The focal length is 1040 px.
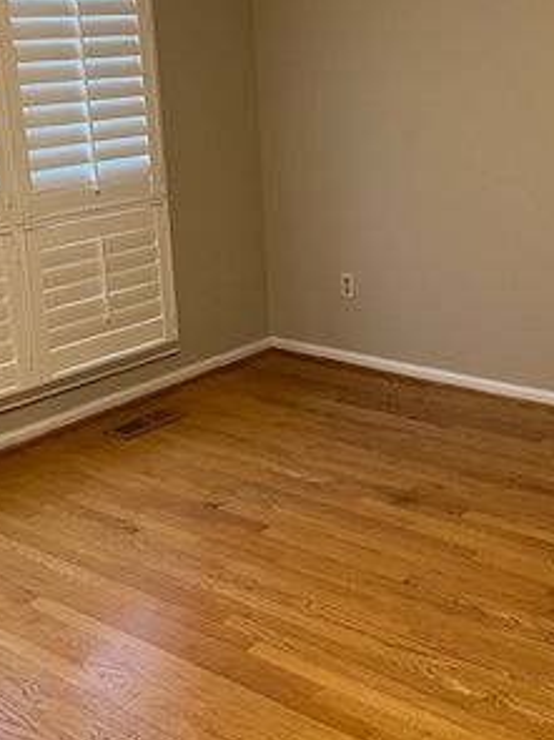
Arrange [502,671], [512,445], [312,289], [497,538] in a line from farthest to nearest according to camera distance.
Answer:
[312,289] > [512,445] > [497,538] > [502,671]

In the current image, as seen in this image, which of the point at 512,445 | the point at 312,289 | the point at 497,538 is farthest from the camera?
the point at 312,289

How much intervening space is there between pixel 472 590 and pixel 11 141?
2.06 metres

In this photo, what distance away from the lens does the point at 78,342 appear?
150 inches

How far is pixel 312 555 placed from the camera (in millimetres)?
2839

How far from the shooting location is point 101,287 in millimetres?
3840

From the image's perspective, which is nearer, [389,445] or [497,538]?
[497,538]

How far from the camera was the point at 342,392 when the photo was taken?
4.07 m

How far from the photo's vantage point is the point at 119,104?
147 inches

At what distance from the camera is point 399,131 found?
3.92m

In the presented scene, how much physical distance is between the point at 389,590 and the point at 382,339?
5.74 feet

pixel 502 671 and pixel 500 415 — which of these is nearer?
pixel 502 671

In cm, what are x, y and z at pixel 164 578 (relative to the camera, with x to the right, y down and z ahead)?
(-29, 54, 278)

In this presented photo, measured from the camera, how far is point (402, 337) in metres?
4.17

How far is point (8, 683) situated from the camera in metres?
2.38

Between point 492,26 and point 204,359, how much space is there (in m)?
1.78

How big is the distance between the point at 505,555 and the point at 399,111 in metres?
1.86

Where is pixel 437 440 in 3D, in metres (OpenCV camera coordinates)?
(0.55, 0.24, 3.56)

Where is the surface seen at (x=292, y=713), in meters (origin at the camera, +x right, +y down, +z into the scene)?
(0.03, 0.71, 2.21)

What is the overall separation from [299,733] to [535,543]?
988mm

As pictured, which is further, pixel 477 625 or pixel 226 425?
pixel 226 425

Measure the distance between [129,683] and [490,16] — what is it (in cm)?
251

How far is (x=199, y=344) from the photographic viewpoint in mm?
4335
